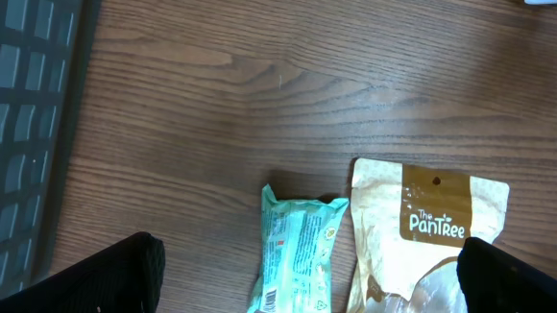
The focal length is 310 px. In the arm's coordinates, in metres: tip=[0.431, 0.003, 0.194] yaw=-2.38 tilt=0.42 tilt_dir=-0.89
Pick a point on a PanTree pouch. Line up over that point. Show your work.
PanTree pouch: at (423, 207)
Spot straight below the gripper: (300, 168)
Gap right in the picture ≈ 0.110 m
Gap up in the picture ≈ -0.031 m
Picture right, in the arm's axes = (cos(yaw), sin(yaw)) = (cos(-2.38), sin(-2.38)) = (-0.724, -0.690)
Picture up, in the arm's axes = (-sin(yaw), cos(yaw)) = (0.690, -0.724)
Move = gap right × picture right + gap up × picture up = 0.110 × (-0.724, -0.690) + (-0.031) × (0.690, -0.724) = (-0.101, -0.053) m
New position = tip + move = (0.431, 0.003) + (-0.101, -0.053) = (0.330, -0.050) m
Length of the move = √((-0.101)² + (-0.053)²) = 0.114 m
Lined up before moving (within 0.02 m)? 0.114 ≥ 0.02, so no
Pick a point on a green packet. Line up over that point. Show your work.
Green packet: at (300, 222)
Spot straight below the gripper: (300, 168)
Gap right in the picture ≈ 0.000 m
Gap up in the picture ≈ -0.042 m
Picture right, in the arm's axes = (cos(yaw), sin(yaw)) = (cos(-2.38), sin(-2.38)) = (-0.724, -0.690)
Picture up, in the arm's axes = (-sin(yaw), cos(yaw)) = (0.690, -0.724)
Move = gap right × picture right + gap up × picture up = 0.000 × (-0.724, -0.690) + (-0.042) × (0.690, -0.724) = (-0.029, 0.030) m
New position = tip + move = (0.431, 0.003) + (-0.029, 0.030) = (0.402, 0.033) m
Length of the move = √((-0.029)² + 0.030²) = 0.042 m
Lined up before moving (within 0.02 m)? 0.042 ≥ 0.02, so no
